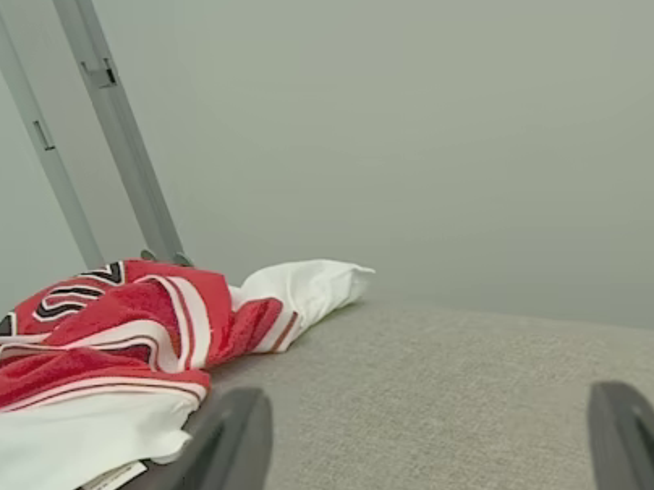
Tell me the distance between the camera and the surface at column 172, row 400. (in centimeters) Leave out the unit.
41.8

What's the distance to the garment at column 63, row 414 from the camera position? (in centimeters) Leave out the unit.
40.5

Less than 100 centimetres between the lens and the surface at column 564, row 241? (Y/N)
Y

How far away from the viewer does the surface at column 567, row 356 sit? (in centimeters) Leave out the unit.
41.8

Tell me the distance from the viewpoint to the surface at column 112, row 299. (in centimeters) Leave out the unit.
50.1

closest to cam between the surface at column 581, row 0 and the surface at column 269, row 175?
surface at column 581, row 0

